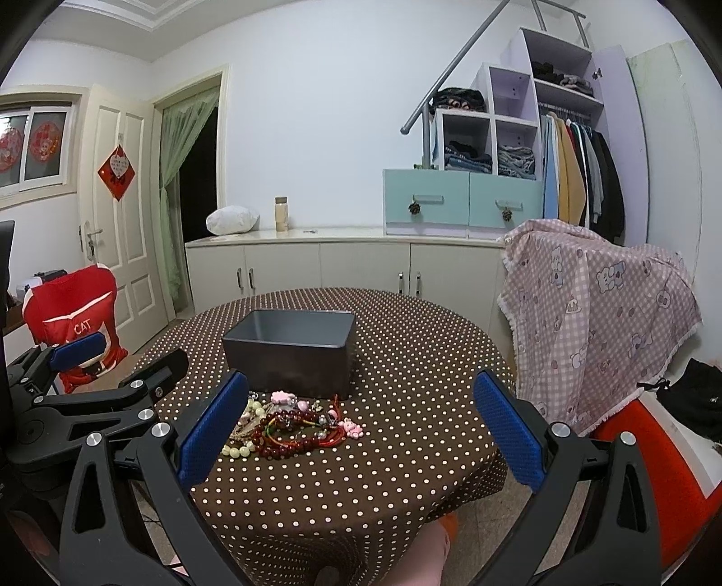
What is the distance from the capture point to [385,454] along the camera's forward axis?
21.3cm

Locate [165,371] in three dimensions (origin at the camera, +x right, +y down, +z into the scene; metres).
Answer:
(-0.101, 0.040, 0.114)

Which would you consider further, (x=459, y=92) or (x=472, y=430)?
(x=459, y=92)

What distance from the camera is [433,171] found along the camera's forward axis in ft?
3.481

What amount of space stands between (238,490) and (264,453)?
43 millimetres

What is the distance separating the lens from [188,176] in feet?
6.667

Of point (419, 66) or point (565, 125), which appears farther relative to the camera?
point (419, 66)

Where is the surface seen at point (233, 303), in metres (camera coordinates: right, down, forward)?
(-0.282, 0.020, 0.572)

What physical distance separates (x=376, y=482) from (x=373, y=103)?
1662 millimetres

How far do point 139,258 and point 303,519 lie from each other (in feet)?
7.589

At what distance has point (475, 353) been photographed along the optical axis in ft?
1.172

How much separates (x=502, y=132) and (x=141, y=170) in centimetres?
248.0

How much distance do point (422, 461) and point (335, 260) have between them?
39.36 inches

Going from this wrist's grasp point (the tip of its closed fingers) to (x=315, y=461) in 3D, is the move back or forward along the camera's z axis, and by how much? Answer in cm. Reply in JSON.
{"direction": "forward", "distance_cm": 7.5}

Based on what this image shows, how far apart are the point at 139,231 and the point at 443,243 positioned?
7.071 ft

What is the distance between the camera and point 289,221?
1.612 metres

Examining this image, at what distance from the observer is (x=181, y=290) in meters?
2.261

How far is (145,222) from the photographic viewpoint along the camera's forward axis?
169.6cm

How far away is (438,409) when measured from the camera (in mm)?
265

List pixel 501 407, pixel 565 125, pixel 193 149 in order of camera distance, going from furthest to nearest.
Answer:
pixel 193 149 > pixel 565 125 > pixel 501 407

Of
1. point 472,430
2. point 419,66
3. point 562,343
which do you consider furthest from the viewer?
point 419,66

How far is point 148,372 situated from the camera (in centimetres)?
10.5

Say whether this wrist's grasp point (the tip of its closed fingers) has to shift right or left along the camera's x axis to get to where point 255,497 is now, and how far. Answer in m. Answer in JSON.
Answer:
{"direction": "left", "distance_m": 0.082}

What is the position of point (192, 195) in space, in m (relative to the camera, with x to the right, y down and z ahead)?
(-1.539, -0.898, 2.099)

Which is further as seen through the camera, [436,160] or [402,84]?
[402,84]

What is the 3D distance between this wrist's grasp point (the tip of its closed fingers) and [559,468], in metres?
0.096

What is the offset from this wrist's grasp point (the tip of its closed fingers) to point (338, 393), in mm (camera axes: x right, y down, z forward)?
(-24, 69, 152)
